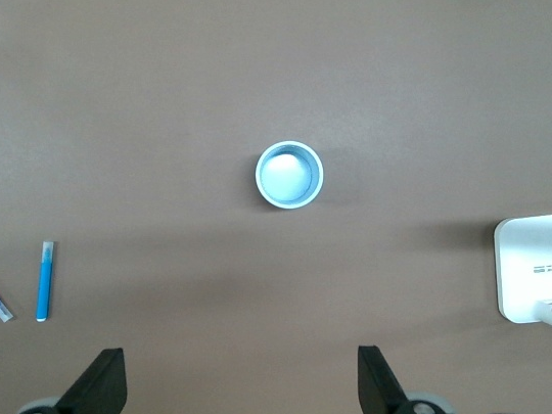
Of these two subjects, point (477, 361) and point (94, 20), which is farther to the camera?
point (477, 361)

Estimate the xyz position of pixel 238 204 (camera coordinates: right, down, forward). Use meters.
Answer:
(-0.059, -0.003, 0.627)

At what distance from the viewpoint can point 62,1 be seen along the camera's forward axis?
1.955 feet

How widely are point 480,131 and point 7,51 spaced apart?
29.38 inches

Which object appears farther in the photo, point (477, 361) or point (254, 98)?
point (477, 361)

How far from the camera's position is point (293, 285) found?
2.095 feet

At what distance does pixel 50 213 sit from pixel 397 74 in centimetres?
58.8

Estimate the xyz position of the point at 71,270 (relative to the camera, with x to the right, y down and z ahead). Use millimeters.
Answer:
(-333, 103, 632)

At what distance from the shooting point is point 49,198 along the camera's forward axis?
622 mm

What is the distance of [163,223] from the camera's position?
0.627 metres

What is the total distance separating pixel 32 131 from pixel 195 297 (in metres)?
0.369

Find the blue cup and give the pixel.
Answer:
(288, 175)

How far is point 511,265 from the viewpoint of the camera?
2.052 feet

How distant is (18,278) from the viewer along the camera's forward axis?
63.2cm

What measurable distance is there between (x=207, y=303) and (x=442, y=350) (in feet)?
1.292

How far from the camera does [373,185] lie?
627 mm

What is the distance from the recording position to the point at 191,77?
609 millimetres
